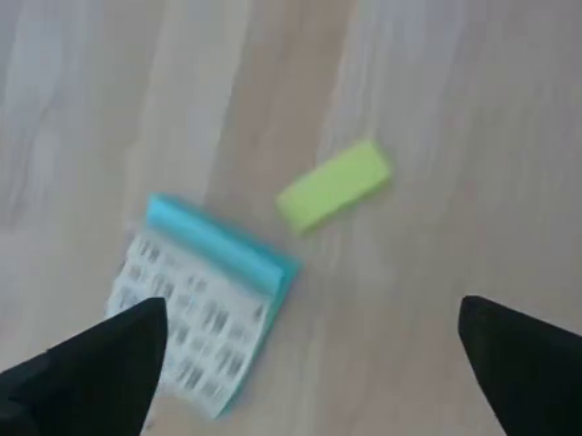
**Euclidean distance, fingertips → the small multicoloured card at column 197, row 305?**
It measures 0.092 m.

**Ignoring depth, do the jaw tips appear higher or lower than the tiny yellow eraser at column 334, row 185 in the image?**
The jaw tips are lower in the image.

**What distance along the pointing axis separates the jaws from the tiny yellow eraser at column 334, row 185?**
I'd say 0.081 m.

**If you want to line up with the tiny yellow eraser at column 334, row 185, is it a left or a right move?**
Right, judging by the image.

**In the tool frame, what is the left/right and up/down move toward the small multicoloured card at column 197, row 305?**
You'd move 0.046 m to the left and 0.035 m down.

